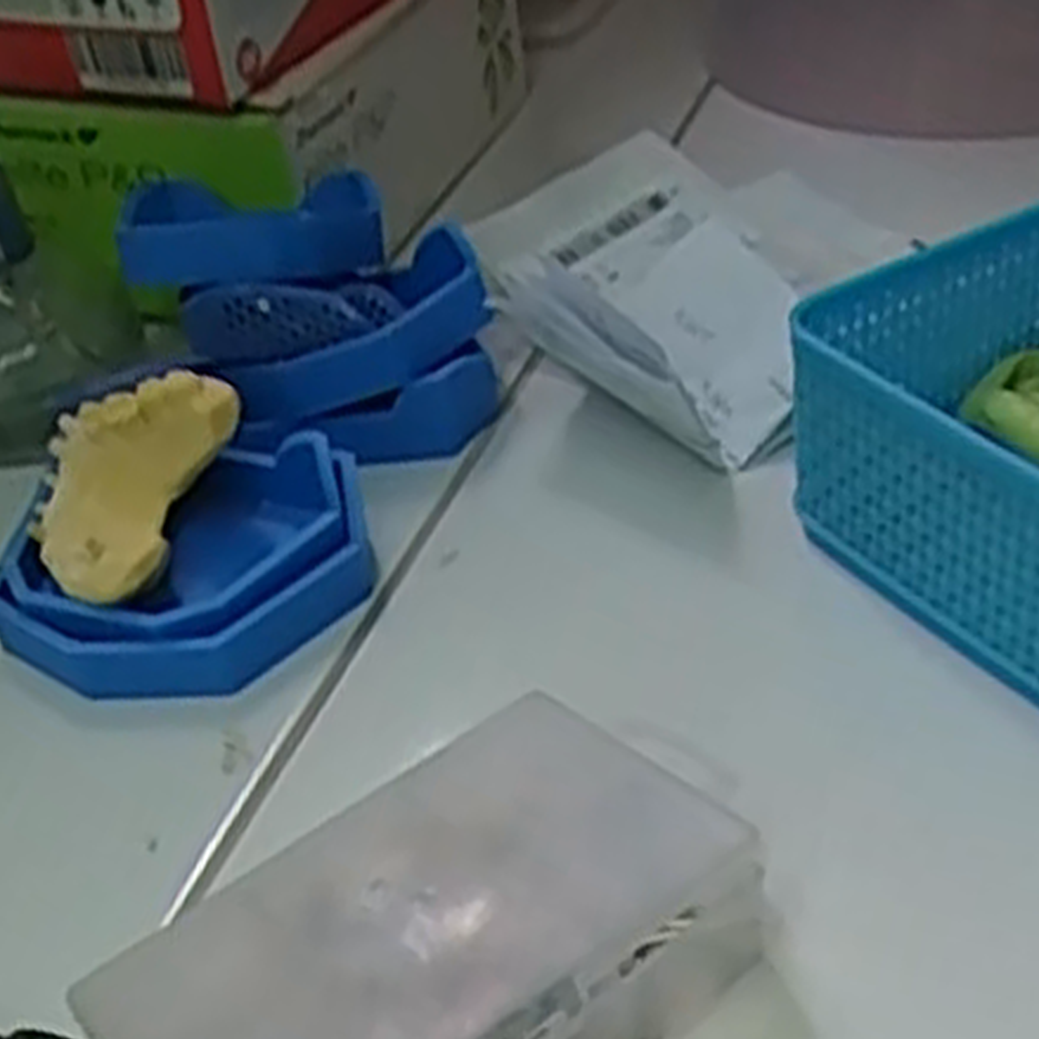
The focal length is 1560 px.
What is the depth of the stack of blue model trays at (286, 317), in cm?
47.9
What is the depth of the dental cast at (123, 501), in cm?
40.8
